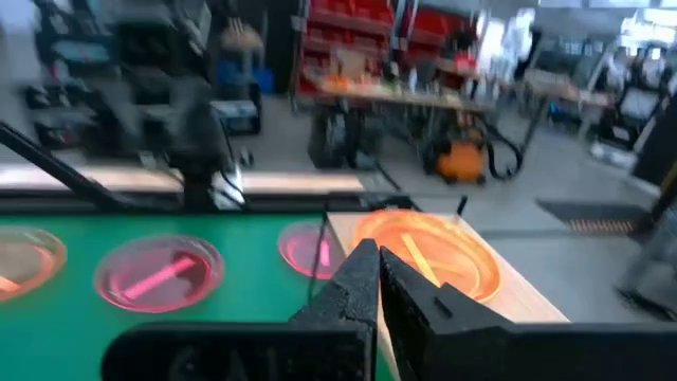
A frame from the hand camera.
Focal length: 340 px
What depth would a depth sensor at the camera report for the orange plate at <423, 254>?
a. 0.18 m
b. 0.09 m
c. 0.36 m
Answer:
c
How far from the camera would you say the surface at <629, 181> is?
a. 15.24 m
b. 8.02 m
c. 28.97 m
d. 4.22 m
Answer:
d
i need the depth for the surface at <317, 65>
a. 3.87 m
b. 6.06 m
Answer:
a
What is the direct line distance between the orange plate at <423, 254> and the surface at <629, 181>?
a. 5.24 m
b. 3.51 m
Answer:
a
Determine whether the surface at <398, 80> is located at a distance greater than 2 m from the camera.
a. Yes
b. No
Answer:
a
